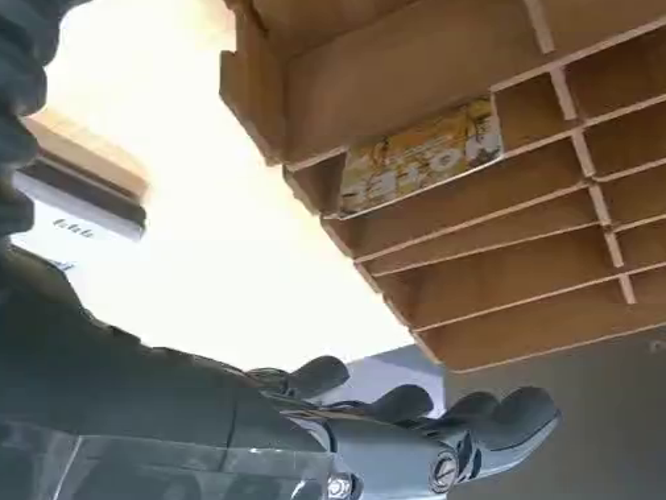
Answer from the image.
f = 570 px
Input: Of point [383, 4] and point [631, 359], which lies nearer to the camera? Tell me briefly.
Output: Point [383, 4], I think.
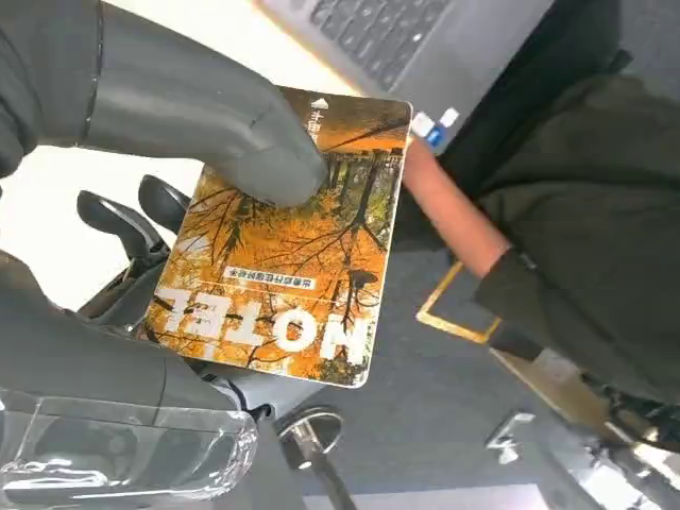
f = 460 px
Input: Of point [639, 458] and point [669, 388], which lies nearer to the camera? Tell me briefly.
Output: Point [669, 388], I think.
